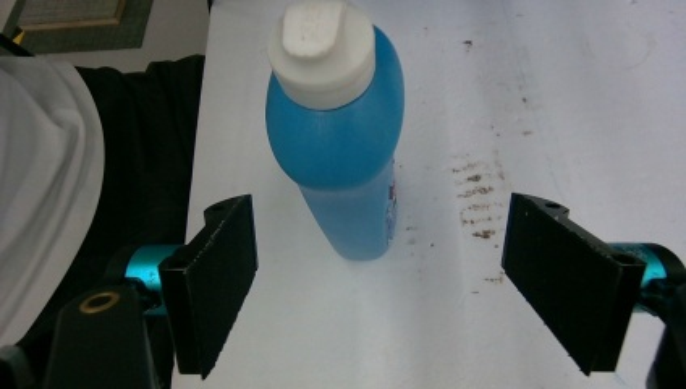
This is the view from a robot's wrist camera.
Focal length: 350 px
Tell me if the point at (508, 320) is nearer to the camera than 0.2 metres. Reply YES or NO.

NO

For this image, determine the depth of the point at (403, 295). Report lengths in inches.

10 inches

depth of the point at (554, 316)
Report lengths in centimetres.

8 centimetres

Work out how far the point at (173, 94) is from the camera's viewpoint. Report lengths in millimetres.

382 millimetres

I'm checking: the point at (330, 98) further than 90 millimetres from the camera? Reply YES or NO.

YES

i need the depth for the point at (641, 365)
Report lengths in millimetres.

225 millimetres

